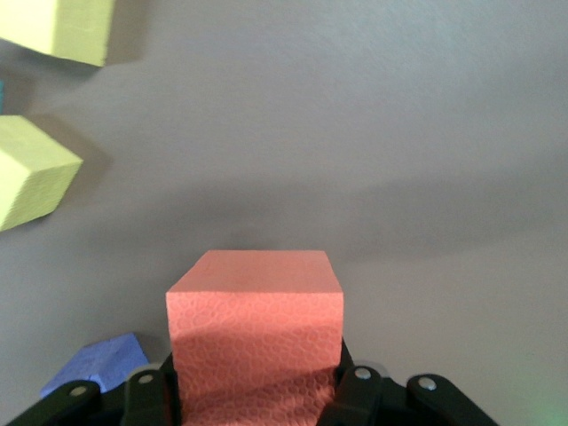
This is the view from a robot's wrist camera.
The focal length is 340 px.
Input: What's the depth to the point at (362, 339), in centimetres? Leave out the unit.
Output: 32.7
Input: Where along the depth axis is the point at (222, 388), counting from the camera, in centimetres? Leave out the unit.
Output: 11.5
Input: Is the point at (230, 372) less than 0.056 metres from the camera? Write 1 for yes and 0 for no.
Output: 0
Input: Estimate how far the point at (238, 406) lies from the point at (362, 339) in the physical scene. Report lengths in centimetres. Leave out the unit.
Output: 23.6
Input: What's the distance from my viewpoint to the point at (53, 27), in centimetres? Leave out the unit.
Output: 21.4
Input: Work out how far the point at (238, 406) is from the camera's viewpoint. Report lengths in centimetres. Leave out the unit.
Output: 11.6
